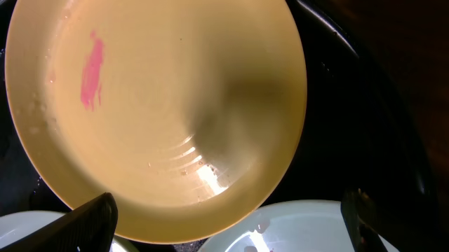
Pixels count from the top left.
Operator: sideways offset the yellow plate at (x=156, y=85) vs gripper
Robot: Left by 0.043 m.
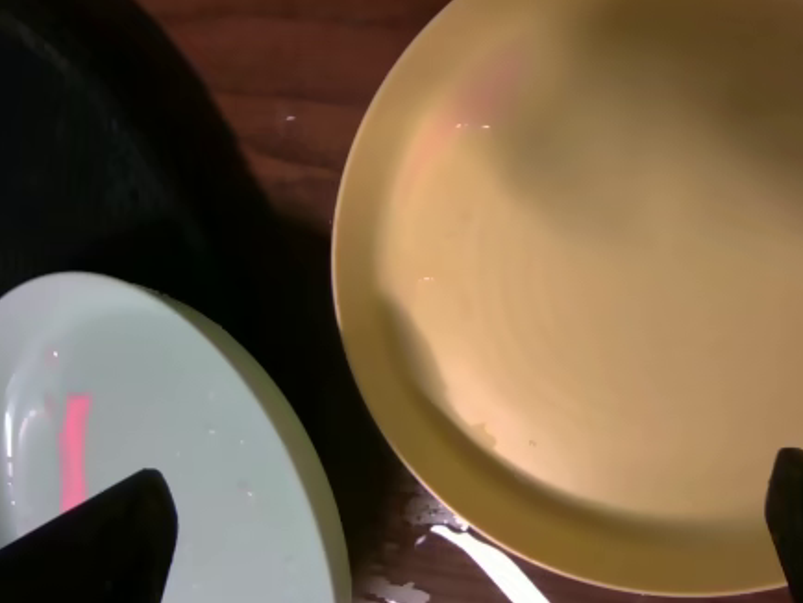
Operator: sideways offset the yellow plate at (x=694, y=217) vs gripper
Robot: Right by 0.069 m.
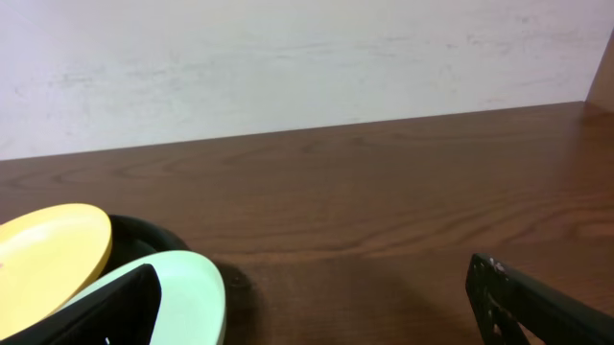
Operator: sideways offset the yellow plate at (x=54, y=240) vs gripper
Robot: Left by 0.302 m.
